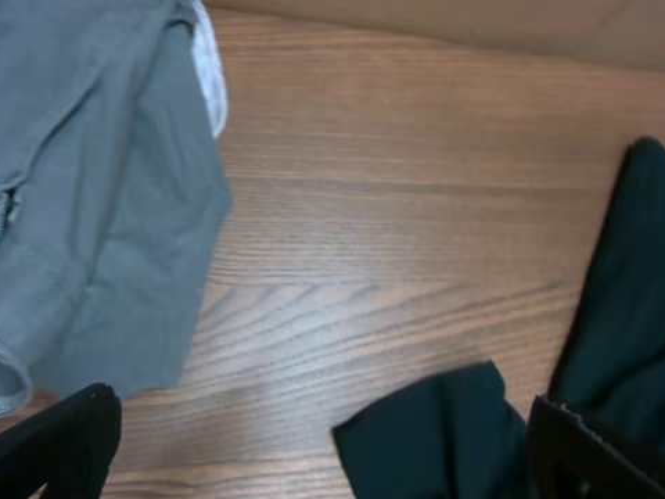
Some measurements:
how far in front of the tool tip is the gray garment at column 56, row 196, along the approach
Report lengths in mm. Tell me briefly. Answer: 131 millimetres along the approach axis.
so is the gray garment at column 56, row 196 left of the tool tip or what Answer: yes
